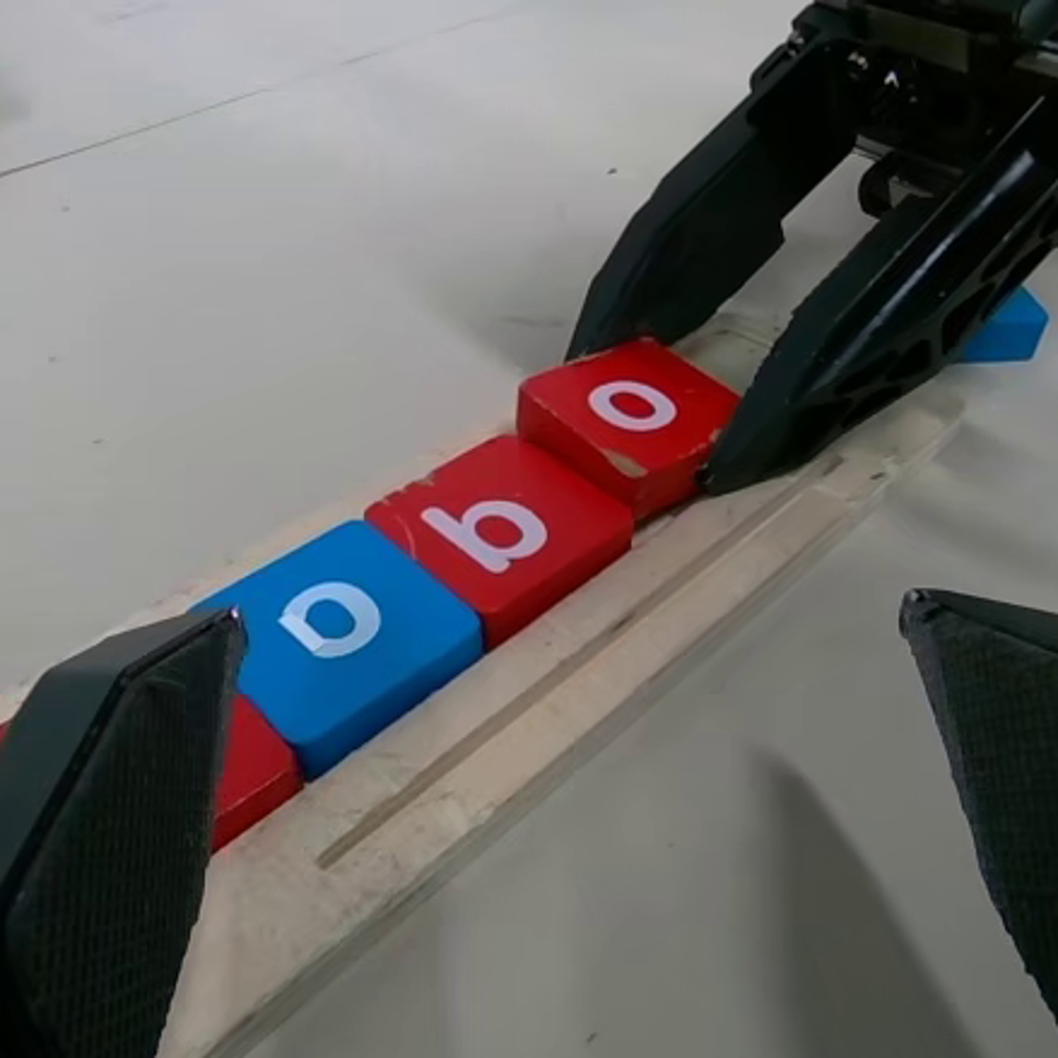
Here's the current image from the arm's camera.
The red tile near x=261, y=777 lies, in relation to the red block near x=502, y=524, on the left side of it in the image.
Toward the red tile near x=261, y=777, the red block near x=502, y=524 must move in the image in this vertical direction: down.
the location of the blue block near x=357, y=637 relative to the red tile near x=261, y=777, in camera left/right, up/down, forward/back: 10 millimeters right, 16 millimeters up and 15 millimeters forward
